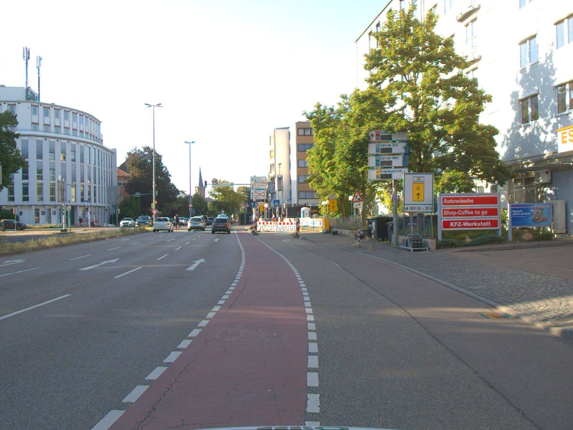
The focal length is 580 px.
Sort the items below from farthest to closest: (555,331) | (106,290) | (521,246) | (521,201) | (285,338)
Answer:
1. (521,201)
2. (521,246)
3. (106,290)
4. (555,331)
5. (285,338)

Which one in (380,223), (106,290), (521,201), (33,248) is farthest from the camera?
(380,223)

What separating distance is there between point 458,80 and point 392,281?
16497mm

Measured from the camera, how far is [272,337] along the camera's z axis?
7.41 meters

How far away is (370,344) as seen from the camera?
7.12 m

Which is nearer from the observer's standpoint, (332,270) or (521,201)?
(332,270)

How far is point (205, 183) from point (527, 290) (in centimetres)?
6041

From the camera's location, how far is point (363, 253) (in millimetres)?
23645

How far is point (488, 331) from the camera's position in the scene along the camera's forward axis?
8.05 m

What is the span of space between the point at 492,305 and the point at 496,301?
0.56ft

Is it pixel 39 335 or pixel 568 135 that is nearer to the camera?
pixel 39 335

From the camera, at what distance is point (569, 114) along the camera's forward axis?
25813 millimetres

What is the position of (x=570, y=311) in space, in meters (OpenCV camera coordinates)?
(4.41, 1.43, 9.11)

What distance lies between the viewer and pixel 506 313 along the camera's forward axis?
976 centimetres

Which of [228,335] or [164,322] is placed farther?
[164,322]

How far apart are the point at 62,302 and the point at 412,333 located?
6.25 metres

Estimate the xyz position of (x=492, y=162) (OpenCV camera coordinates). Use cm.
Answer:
(1066, -258, 3016)

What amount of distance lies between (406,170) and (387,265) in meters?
7.79

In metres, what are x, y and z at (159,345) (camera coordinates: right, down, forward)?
(-1.53, 1.50, 6.95)

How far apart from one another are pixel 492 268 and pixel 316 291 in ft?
18.7

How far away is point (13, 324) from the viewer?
8.26 meters

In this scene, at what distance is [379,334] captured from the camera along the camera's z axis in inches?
305

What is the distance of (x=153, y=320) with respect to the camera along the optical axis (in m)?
8.59
